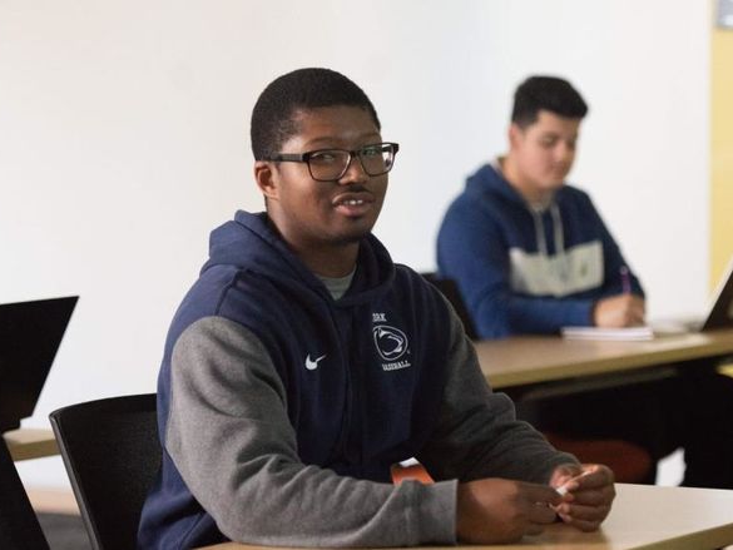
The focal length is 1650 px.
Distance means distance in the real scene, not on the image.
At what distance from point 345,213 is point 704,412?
305cm

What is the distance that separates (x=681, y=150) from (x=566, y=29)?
664 mm

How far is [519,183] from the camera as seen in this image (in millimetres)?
5125

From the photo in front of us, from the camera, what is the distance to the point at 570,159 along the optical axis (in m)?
5.08

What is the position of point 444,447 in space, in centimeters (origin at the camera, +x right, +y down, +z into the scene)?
(12, 26, 250)

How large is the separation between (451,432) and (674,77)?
3678 millimetres

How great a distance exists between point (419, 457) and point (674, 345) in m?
2.18

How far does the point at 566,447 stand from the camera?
430cm

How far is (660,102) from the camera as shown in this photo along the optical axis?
5955 millimetres

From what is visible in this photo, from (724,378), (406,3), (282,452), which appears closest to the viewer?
(282,452)

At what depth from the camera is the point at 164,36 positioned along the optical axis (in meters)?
6.85

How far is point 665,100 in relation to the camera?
5944mm

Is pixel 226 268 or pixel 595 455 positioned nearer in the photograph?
pixel 226 268

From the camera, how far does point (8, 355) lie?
11.0 feet

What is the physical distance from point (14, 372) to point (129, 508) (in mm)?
1018

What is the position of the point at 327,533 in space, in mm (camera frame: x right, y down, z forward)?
(-48, 316, 2017)

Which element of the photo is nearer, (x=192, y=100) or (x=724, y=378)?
(x=724, y=378)

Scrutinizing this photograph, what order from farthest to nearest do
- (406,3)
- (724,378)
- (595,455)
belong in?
(406,3) → (724,378) → (595,455)

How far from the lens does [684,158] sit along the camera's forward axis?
5.91 m

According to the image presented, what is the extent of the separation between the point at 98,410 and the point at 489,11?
4.28 metres

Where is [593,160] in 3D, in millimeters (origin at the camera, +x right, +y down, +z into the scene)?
(844, -424, 6157)

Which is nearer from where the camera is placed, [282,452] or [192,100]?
[282,452]

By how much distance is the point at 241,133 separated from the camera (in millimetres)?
6752
